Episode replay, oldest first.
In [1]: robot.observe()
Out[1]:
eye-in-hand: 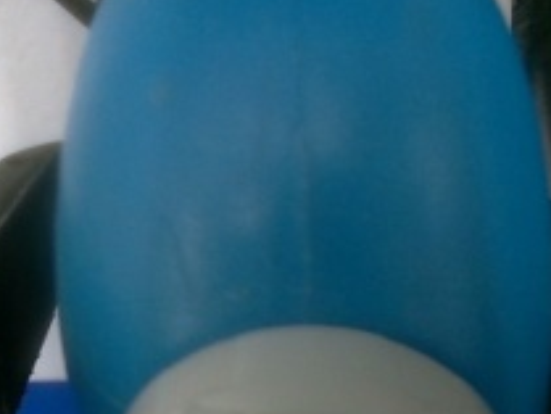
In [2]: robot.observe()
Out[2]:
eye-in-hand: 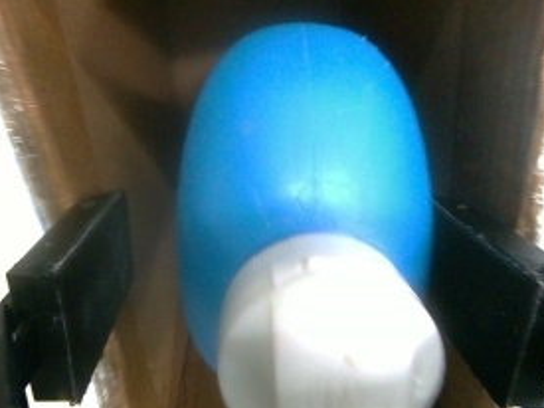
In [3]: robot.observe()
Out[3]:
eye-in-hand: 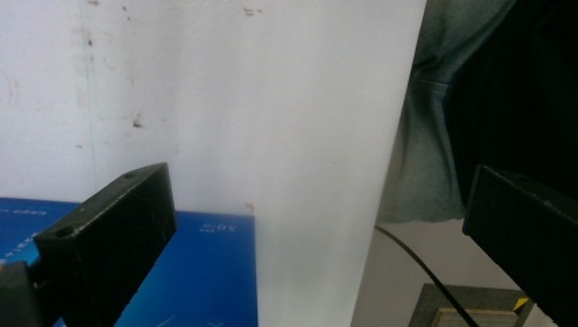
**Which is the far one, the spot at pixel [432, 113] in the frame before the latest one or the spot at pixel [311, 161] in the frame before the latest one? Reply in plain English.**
Farther: the spot at pixel [432, 113] in the frame before the latest one

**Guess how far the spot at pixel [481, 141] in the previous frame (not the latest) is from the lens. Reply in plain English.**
The spot at pixel [481, 141] in the previous frame (not the latest) sits about 10.4 cm away.

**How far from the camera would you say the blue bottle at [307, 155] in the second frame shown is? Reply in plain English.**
7.1 cm, roughly.

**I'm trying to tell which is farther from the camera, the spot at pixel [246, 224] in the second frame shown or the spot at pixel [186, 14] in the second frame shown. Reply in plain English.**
It would be the spot at pixel [186, 14] in the second frame shown.

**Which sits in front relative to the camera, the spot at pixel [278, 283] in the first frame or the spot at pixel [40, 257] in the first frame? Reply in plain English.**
The spot at pixel [278, 283] in the first frame is nearer the lens.

